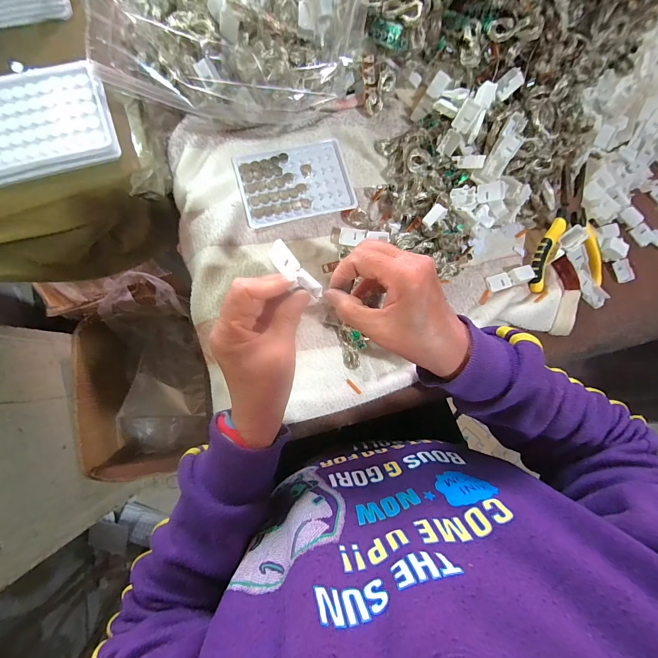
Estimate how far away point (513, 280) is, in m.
0.36
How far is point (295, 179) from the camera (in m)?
0.36
